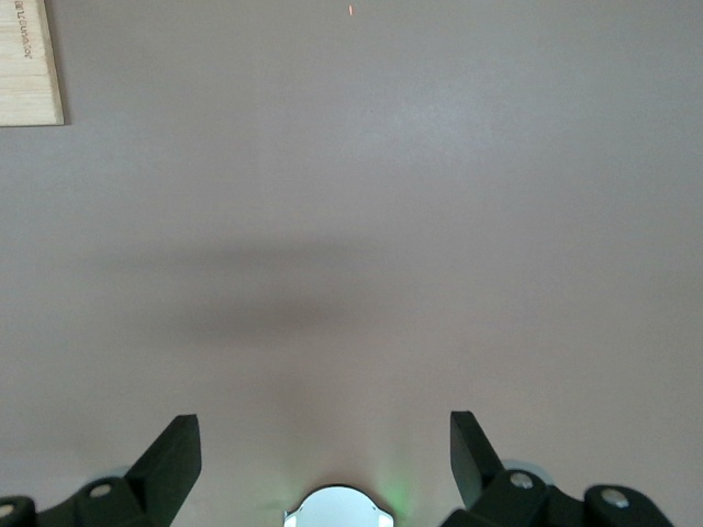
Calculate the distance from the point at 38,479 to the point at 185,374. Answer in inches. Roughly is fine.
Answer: about 14 inches
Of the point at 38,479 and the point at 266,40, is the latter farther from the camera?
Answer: nope
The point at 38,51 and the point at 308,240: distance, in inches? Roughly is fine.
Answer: about 18 inches
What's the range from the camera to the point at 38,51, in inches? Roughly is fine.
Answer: about 23 inches
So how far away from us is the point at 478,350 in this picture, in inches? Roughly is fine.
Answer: about 26 inches
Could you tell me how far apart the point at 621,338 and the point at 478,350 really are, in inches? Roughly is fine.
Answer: about 9 inches
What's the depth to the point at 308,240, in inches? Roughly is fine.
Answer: about 25 inches
